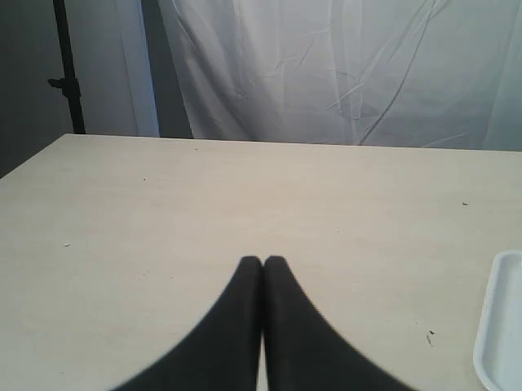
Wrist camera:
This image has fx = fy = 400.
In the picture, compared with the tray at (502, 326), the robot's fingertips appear higher.
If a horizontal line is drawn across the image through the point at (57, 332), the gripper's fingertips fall above it.
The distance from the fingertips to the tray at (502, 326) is 30 cm.
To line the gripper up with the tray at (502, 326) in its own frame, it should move 20 cm to the right and 16 cm down.
